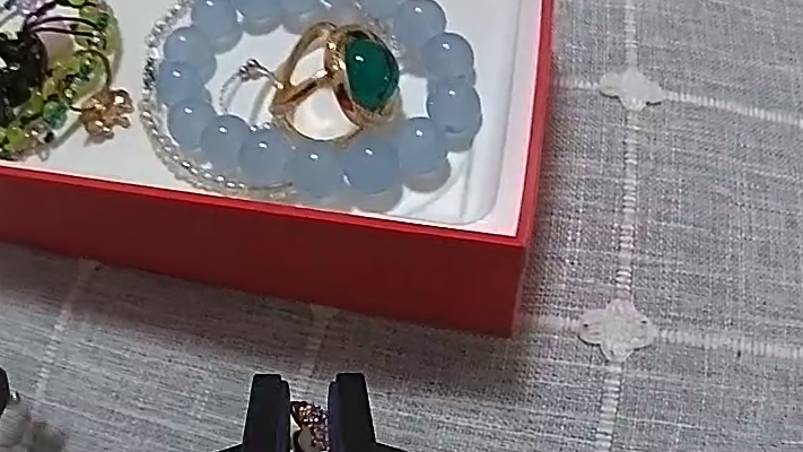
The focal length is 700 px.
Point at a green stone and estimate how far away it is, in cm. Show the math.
Pixel: (373, 75)
Endpoints: (371, 36), (371, 112)
Apparent size = 112 - 36 = 76 px
Physical size ≈ 1.6 cm
Depth = focal length × physical size / apparent size = 700 × 1.6 / 76 = 14.7 cm
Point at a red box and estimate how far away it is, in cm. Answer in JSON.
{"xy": [341, 258], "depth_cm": 13.5}
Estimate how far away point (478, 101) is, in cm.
14.4
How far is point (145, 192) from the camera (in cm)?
13.1
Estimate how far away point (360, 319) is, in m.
0.169
